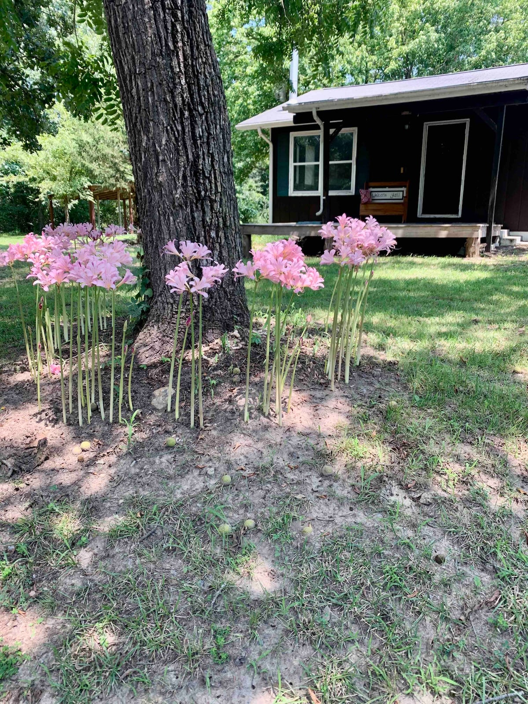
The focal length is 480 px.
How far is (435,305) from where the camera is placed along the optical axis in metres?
5.33

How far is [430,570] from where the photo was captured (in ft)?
5.75

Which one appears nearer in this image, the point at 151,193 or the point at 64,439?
the point at 64,439

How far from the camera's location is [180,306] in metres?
2.65

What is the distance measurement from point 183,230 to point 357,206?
10410 millimetres

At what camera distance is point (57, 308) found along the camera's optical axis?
3.06 m

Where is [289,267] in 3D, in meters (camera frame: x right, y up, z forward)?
(0.12, 0.39, 2.19)

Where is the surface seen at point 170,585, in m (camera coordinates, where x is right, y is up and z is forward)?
(-0.34, -0.84, 1.71)

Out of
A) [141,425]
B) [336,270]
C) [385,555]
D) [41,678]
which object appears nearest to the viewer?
[41,678]

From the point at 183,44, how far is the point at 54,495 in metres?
2.54

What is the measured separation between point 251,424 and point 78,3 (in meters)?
5.11

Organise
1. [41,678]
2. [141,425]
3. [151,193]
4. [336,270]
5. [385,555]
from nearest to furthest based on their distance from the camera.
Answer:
[41,678] → [385,555] → [141,425] → [151,193] → [336,270]

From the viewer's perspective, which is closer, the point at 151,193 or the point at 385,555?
the point at 385,555

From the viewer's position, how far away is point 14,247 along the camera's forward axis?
280 cm

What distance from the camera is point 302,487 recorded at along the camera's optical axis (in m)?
2.15

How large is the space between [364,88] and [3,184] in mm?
17653

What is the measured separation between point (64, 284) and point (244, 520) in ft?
9.71

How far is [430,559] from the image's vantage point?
179cm

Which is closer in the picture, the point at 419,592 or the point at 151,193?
the point at 419,592

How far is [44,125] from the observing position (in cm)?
690

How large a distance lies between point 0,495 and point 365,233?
7.43 feet

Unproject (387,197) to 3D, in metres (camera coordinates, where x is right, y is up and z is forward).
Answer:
(3.07, 3.84, 11.84)

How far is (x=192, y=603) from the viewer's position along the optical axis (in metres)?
1.65
